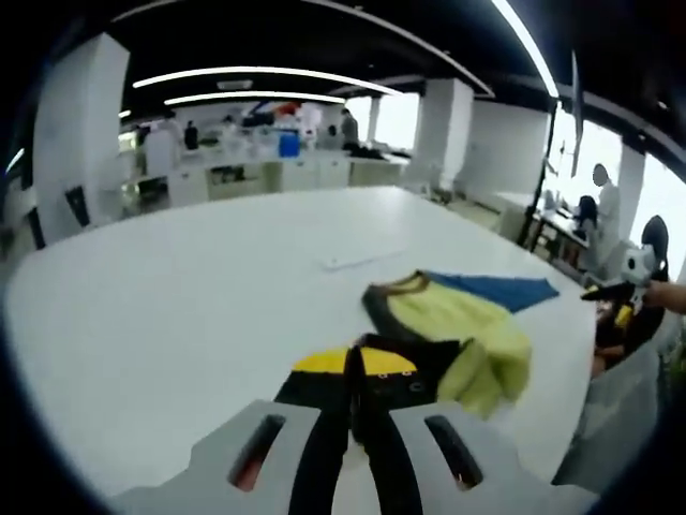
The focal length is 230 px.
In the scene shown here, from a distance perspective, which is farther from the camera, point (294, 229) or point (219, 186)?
point (219, 186)

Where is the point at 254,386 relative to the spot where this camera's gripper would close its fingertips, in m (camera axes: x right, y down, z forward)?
(-0.119, 0.114, 0.107)

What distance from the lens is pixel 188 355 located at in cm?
24.1

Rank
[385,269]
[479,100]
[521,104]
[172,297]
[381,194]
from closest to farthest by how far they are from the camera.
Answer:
1. [172,297]
2. [385,269]
3. [381,194]
4. [521,104]
5. [479,100]

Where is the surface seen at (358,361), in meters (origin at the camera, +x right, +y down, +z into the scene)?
(0.003, 0.052, 0.102)

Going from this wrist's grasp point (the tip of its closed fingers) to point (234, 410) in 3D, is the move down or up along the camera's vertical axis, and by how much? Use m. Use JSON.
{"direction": "down", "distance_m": 0.133}

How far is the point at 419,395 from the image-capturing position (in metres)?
0.07

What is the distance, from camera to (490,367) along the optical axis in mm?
221

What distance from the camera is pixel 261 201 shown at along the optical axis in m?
0.84

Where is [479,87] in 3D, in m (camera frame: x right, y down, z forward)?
(2.707, -3.526, 3.297)

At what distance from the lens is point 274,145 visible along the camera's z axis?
7.140 feet

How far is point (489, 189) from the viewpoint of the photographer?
13.316ft

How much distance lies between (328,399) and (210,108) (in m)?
7.00

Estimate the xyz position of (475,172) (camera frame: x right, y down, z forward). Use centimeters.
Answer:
(267.9, -177.5, 421.6)

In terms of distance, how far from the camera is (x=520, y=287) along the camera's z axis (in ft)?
1.59

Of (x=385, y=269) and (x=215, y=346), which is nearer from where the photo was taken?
(x=215, y=346)

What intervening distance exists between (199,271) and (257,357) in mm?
263

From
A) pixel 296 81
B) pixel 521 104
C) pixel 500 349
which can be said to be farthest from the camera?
pixel 296 81

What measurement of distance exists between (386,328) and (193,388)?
0.29 meters

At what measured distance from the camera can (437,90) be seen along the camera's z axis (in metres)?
3.55

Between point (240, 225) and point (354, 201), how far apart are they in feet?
1.60

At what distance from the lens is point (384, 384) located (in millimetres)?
74

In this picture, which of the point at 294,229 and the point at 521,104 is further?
the point at 521,104

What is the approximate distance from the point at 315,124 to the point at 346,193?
5.67 meters

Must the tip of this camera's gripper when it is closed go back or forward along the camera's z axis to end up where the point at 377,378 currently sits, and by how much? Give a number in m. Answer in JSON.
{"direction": "back", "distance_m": 0.046}

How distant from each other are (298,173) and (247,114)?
4.62 m

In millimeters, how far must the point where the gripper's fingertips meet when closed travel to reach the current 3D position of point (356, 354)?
18
